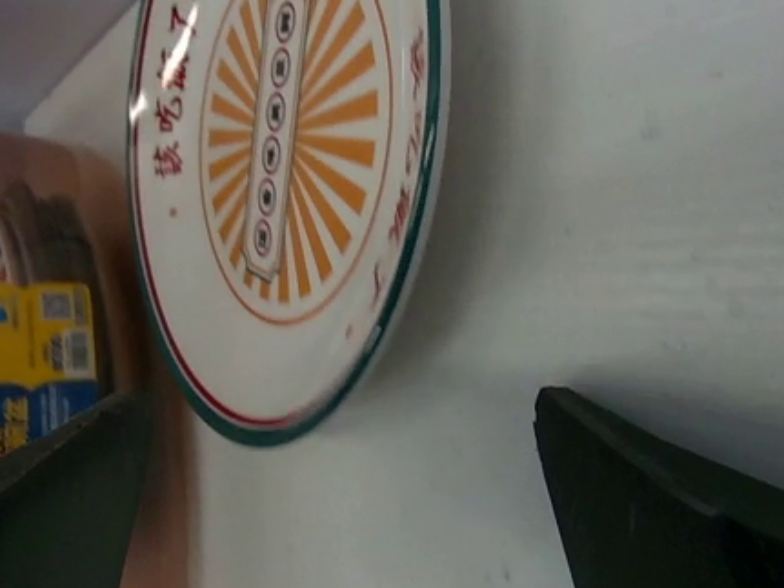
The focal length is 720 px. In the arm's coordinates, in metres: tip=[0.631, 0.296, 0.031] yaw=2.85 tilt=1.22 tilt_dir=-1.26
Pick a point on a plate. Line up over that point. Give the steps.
Plate: at (291, 68)
Where the gripper would land: (478, 397)
Offset right in the picture ~ -0.077 m
Offset up in the picture ~ 0.101 m
Picture right, in the arm's axes = (cos(yaw), sin(yaw)) = (cos(2.85), sin(2.85)) = (-0.958, 0.287)
Picture up, in the arm's axes = (-sin(yaw), cos(yaw)) = (-0.287, -0.958)
Move = offset right * picture right + offset up * picture up = -0.077 * (-0.958, 0.287) + 0.101 * (-0.287, -0.958) = (0.045, -0.119) m
New position = tip + move = (0.631, 0.296) + (0.045, -0.119) = (0.676, 0.177) m
Distance to move = sqrt(0.045**2 + (-0.119)**2) = 0.127 m
Lined up before the move (within 0.02 m)? 0.127 >= 0.02, so no
